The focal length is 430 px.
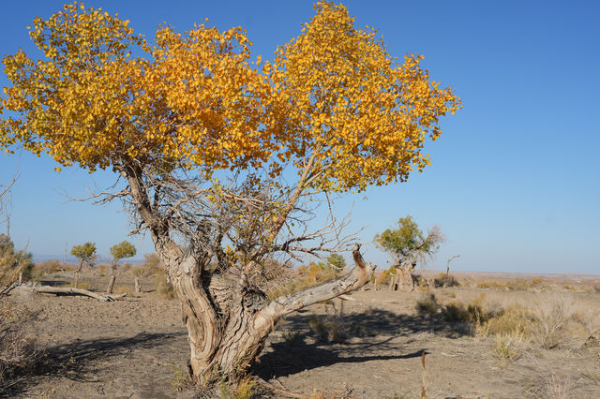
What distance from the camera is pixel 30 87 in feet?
25.1

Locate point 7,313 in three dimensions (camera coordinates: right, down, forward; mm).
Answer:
(-4581, 1781, 6676)

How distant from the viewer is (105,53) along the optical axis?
8148mm

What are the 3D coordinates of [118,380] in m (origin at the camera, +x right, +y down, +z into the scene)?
(-3.01, 3.01, 7.08)

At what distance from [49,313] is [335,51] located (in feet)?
36.4

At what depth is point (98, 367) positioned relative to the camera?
764cm

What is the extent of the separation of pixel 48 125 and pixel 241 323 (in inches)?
194

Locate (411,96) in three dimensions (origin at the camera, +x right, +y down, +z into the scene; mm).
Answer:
(2456, -2269, 9438)

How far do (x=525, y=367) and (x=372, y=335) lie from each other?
4.44 m

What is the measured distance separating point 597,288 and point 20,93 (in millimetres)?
38006

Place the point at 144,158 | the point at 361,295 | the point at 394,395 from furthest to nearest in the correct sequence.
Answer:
the point at 361,295 → the point at 144,158 → the point at 394,395

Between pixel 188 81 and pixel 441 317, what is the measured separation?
1274cm

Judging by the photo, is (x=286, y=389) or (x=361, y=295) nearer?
(x=286, y=389)

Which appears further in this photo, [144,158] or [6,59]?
[144,158]

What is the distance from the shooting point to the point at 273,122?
8.54 m

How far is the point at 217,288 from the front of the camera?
7.60 metres

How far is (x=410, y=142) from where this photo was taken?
29.4 ft

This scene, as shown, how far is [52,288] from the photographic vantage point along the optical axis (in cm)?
1559

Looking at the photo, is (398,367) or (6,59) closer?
(6,59)

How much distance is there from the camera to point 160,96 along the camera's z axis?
8.12 meters

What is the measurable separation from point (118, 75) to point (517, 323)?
43.2ft

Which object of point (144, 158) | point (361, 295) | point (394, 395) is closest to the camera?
point (394, 395)

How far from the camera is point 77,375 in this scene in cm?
714
